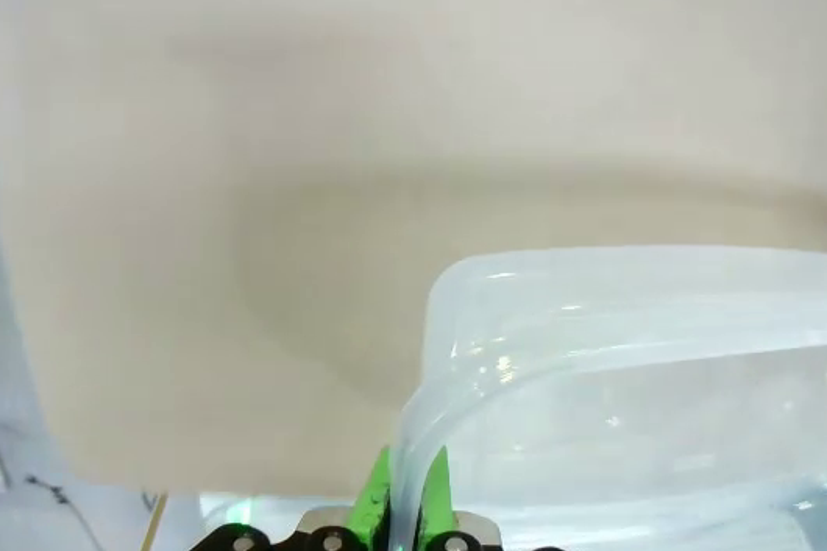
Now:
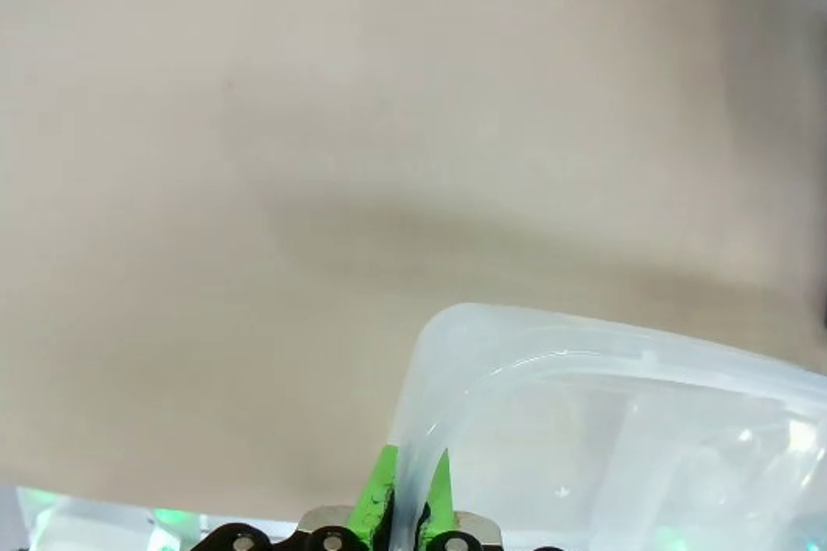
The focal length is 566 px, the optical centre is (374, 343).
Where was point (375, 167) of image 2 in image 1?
[803, 77]
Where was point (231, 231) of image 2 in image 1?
[661, 133]
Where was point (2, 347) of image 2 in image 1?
[271, 302]
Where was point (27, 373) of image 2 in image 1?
[314, 339]
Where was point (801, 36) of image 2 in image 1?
out of view
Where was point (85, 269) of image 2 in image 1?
[443, 175]
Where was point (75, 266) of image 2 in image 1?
[426, 170]
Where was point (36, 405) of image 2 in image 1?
[324, 384]
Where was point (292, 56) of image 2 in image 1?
out of view
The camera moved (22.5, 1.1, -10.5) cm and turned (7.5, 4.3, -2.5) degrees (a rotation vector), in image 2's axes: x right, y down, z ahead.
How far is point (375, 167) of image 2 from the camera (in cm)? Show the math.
Match in image 1: (803, 77)
Lens distortion: too large to triangulate
Depth ≈ 36.3 cm
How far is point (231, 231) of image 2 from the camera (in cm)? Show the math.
Match in image 1: (661, 133)
Lens distortion: too large to triangulate
Depth ≈ 37.1 cm
